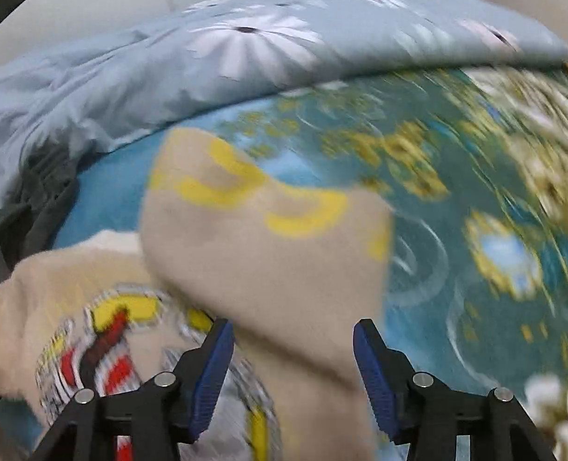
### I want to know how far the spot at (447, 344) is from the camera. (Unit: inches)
7.0

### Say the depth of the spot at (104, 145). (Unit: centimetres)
37.8

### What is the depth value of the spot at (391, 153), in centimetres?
28.6

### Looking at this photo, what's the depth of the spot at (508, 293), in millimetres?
185

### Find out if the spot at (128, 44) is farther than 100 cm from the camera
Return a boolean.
False

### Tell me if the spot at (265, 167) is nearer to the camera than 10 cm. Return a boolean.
False

